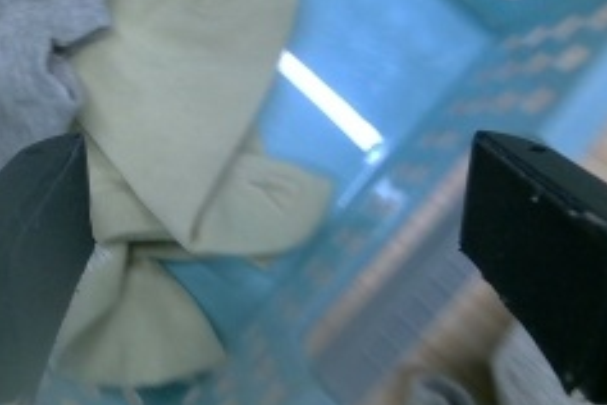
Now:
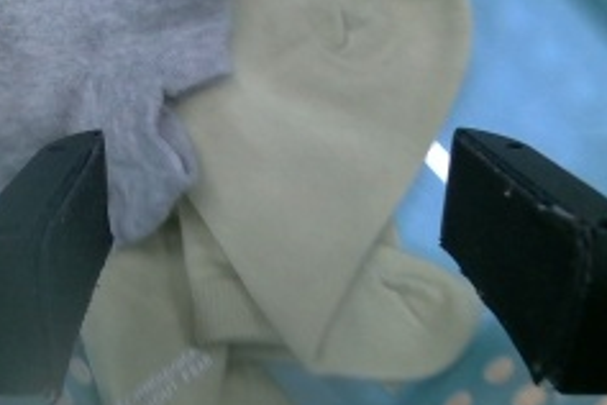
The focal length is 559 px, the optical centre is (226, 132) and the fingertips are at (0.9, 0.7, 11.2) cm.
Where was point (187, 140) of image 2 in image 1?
[75, 78]
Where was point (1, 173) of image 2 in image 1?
out of view
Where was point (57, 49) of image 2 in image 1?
out of view
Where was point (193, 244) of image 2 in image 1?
[94, 167]
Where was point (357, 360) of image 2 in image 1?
[228, 240]
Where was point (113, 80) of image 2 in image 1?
[13, 38]
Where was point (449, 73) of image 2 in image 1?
[284, 9]
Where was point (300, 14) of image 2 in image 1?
out of view
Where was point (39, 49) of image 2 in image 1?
out of view
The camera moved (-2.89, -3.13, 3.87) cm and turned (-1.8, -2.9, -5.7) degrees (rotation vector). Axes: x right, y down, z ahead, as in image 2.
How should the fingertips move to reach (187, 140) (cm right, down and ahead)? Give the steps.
Same point in image 1: (75, 78)
Lens distortion: small
Corrected for the turn = (75, 78) rotated by (1.8, 2.9, 5.7) degrees = (111, 48)
Parallax in y = 48 − 140 = -92 px
Pixels from centre = 48 − 132 = -84 px
Depth = (focal length × move down − pixels from centre × move ahead) ÷ parallax = (559 × (-3.13) − (-84) × 3.87) ÷ (-92) = (-1749.67 − (-325.08)) ÷ (-92) = -1424.59 ÷ (-92) = 15.5 cm
Right of the camera = (x − centre x) × depth ÷ focal length = (187 − 226) × 15.5 ÷ 559 = -1.1 cm
Down from the camera = (y − centre y) × depth ÷ focal length = (140 − 132) × 15.5 ÷ 559 = 0.2 cm
Offset = (right, down, depth) − fingertips = (-1.1, 0.2, 15.5) − (0.9, 0.7, 11.2) = (-2.0, -0.5, 4.3) cm
Would the fingertips close on that exact spot? no
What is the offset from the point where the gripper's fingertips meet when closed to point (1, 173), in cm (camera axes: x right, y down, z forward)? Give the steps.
Same point in image 1: out of view, so can't triangulate
Depth ≈ 16.7 cm
Right of the camera = (x − centre x) × depth ÷ focal length = (1 − 226) × 16.7 ÷ 559 = -6.7 cm
Down from the camera = (y − centre y) × depth ÷ focal length = (173 − 132) × 16.7 ÷ 559 = 1.2 cm
Offset = (right, down, depth) − fingertips = (-6.7, 1.2, 16.7) − (0.9, 0.7, 11.2) = (-7.6, 0.5, 5.5) cm
Would the fingertips close on that exact spot? no
